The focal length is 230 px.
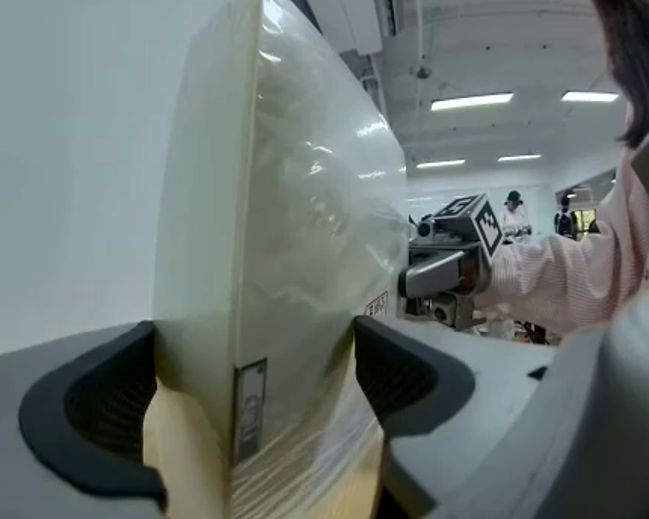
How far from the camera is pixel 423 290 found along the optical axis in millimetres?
233

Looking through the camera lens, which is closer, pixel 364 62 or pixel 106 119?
pixel 106 119

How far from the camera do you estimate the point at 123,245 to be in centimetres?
40.1

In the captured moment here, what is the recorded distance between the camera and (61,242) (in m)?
0.261

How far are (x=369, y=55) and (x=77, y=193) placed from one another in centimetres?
274.9

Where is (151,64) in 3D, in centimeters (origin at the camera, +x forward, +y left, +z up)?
(35.3, 44.9, 52.9)

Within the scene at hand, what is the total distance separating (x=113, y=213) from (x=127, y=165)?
12.6 centimetres

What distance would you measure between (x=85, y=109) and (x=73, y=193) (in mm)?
197

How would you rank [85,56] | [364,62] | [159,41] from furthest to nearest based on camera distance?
[364,62] > [159,41] > [85,56]

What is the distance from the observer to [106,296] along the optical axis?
0.374 meters

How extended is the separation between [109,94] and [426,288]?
705 mm

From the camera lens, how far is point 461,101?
9.495ft

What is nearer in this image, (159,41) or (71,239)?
(71,239)

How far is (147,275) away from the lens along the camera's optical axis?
476 mm

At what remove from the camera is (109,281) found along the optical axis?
0.378 m

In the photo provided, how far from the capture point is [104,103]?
275mm

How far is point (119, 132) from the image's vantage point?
332mm

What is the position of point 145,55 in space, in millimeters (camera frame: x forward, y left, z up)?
(326, 456, 544)

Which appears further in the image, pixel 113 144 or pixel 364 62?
pixel 364 62

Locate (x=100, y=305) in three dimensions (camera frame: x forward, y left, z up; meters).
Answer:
(0.361, 0.482, -0.134)

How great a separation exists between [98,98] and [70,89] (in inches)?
2.83

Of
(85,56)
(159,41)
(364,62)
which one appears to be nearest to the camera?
(85,56)

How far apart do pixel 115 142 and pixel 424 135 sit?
22.850 ft
